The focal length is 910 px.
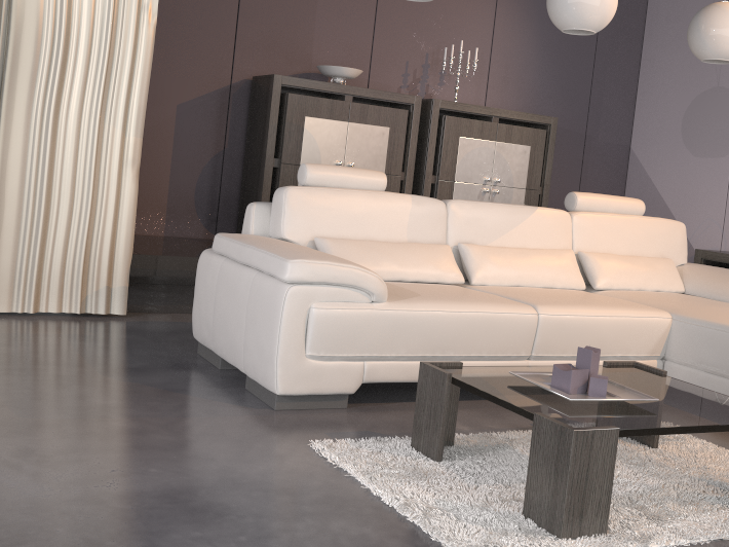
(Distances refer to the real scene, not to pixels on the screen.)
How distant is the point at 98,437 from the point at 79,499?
47 cm

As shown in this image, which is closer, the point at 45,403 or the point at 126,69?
the point at 45,403

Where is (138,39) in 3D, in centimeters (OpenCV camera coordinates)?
(-110, -113, 432)

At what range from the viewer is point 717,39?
4.31m

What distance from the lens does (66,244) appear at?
14.1 ft

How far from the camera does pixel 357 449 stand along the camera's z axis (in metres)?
2.80

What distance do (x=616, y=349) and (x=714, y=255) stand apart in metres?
2.77

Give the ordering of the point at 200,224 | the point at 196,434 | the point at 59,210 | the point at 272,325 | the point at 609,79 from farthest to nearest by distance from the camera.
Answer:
the point at 609,79 → the point at 200,224 → the point at 59,210 → the point at 272,325 → the point at 196,434

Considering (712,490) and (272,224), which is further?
(272,224)

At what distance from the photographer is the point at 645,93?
7.33m

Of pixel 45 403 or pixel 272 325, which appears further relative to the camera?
pixel 272 325

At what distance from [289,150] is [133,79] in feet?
4.63

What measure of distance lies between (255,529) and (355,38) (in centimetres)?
455

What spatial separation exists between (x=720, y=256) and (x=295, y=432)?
419 cm

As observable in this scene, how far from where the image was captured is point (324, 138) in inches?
224

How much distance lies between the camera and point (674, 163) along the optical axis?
23.1 feet

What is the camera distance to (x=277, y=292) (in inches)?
123

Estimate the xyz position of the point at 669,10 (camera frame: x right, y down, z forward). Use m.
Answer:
(2.41, -2.07, 7.12)

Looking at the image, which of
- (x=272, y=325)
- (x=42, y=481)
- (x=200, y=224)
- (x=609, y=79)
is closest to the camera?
(x=42, y=481)

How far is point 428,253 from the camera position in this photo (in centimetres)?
394

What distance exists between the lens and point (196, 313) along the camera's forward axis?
151 inches

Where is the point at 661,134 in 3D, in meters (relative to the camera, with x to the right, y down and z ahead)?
(2.33, -1.10, 7.17)

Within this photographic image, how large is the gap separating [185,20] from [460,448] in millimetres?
3668
